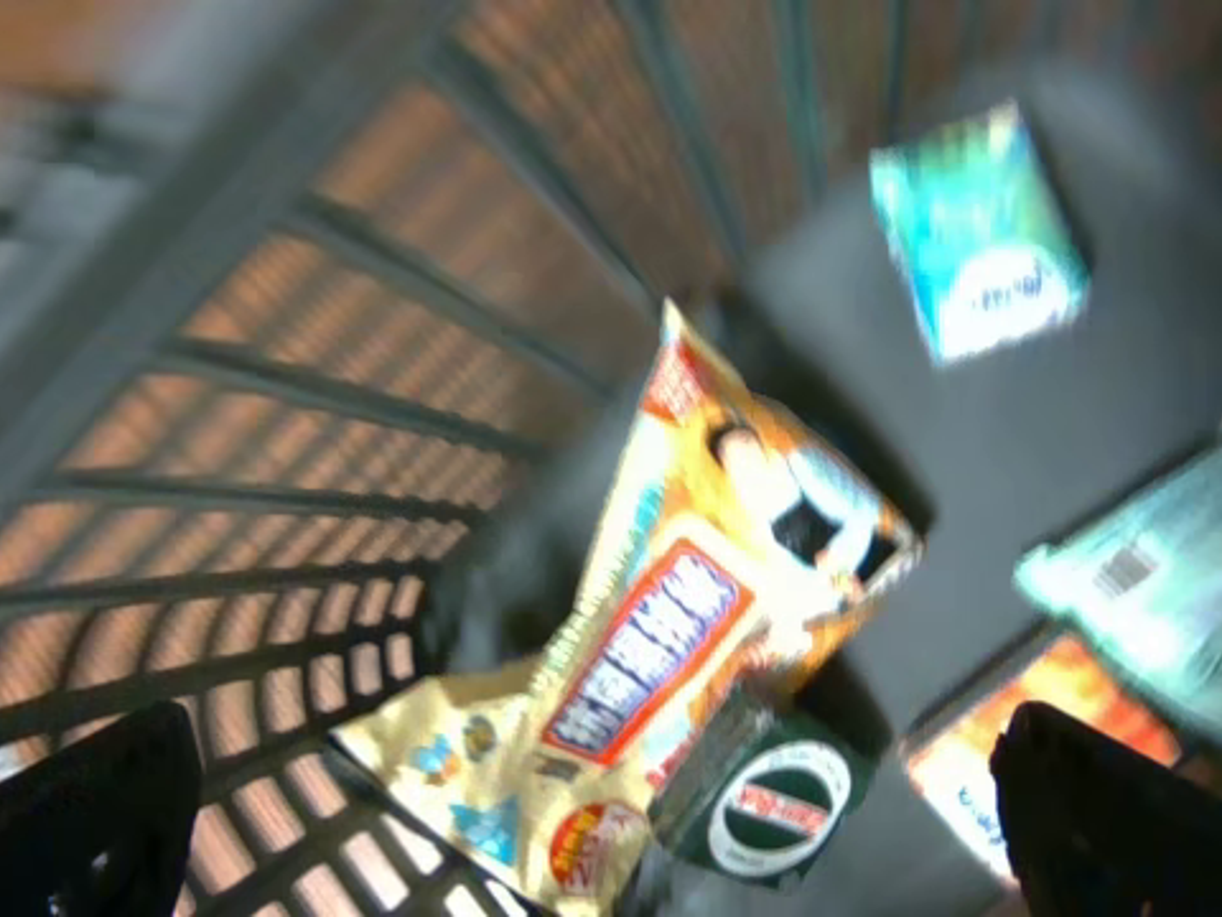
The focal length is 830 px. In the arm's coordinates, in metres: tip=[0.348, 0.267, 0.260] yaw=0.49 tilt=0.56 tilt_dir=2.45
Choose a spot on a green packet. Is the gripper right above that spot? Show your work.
Green packet: at (1179, 576)
Going straight down, the gripper lands at: (716, 590)
Gap right in the picture ≈ 0.149 m
Gap up in the picture ≈ 0.007 m
Picture right, in the arm's axes = (cos(yaw), sin(yaw)) = (cos(0.49), sin(0.49)) = (0.882, 0.471)
Picture up, in the arm's axes = (-sin(yaw), cos(yaw)) = (-0.471, 0.882)
Move = gap right × picture right + gap up × picture up = 0.149 × (0.882, 0.471) + 0.007 × (-0.471, 0.882) = (0.128, 0.076) m
Target = tip + move = (0.348, 0.267) + (0.128, 0.076) = (0.476, 0.343) m
Length of the move = √(0.128² + 0.076²) = 0.149 m
Lined up (within 0.02 m)? 0.149 ≥ 0.02, so no
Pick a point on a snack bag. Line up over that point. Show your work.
Snack bag: at (749, 548)
Going straight down, the gripper lands at: (716, 590)
Gap right in the picture ≈ 0.011 m
Gap up in the picture ≈ 0.014 m
Picture right, in the arm's axes = (cos(yaw), sin(yaw)) = (cos(0.49), sin(0.49)) = (0.882, 0.471)
Picture up, in the arm's axes = (-sin(yaw), cos(yaw)) = (-0.471, 0.882)
Move = gap right × picture right + gap up × picture up = 0.011 × (0.882, 0.471) + 0.014 × (-0.471, 0.882) = (0.003, 0.018) m
Target = tip + move = (0.348, 0.267) + (0.003, 0.018) = (0.351, 0.285) m
Length of the move = √(0.003² + 0.018²) = 0.018 m
Lined up before the move (within 0.02 m)? 0.018 < 0.02, so yes
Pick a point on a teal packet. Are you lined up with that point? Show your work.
Teal packet: at (986, 255)
Going straight down, the gripper lands at: (716, 590)
Gap right in the picture ≈ 0.093 m
Gap up in the picture ≈ 0.116 m
Picture right, in the arm's axes = (cos(yaw), sin(yaw)) = (cos(0.49), sin(0.49)) = (0.882, 0.471)
Picture up, in the arm's axes = (-sin(yaw), cos(yaw)) = (-0.471, 0.882)
Move = gap right × picture right + gap up × picture up = 0.093 × (0.882, 0.471) + 0.116 × (-0.471, 0.882) = (0.027, 0.146) m
Target = tip + move = (0.348, 0.267) + (0.027, 0.146) = (0.375, 0.413) m
Length of the move = √(0.027² + 0.146²) = 0.148 m
Lined up (within 0.02 m)? 0.148 ≥ 0.02, so no
